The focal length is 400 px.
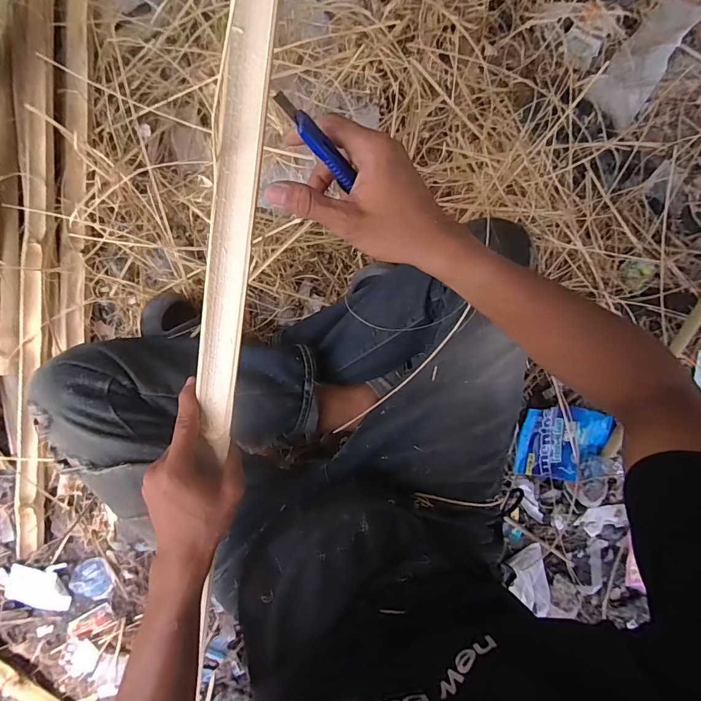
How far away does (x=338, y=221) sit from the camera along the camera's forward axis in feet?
0.986

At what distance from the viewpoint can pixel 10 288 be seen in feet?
2.035

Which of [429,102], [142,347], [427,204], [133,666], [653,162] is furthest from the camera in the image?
[653,162]

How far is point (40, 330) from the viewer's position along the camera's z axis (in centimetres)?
63.7

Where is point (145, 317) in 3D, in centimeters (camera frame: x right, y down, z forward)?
(-29.9, -4.9, 59.1)

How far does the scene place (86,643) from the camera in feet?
2.281

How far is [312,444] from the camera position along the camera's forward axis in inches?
29.54

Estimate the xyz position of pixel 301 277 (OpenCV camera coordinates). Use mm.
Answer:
(-86, -128, 707)

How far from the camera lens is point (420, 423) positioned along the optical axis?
1.679ft

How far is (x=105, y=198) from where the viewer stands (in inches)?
24.65

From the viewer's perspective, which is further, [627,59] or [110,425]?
[627,59]

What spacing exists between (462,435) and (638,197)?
622 mm

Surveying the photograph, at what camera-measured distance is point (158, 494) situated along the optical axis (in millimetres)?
361

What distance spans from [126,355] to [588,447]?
79.4 cm

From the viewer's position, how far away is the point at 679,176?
0.725 m

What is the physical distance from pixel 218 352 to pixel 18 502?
56.1cm

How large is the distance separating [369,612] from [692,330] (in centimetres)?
79.6

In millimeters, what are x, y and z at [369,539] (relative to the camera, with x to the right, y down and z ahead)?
(20, 201, 429)

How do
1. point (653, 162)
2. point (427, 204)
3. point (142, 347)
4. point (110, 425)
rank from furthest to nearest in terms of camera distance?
1. point (653, 162)
2. point (142, 347)
3. point (110, 425)
4. point (427, 204)

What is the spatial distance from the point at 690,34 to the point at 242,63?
2.999ft

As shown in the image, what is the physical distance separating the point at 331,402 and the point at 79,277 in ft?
1.520

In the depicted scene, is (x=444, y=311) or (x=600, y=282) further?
(x=600, y=282)

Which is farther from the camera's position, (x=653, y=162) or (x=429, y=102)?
(x=653, y=162)
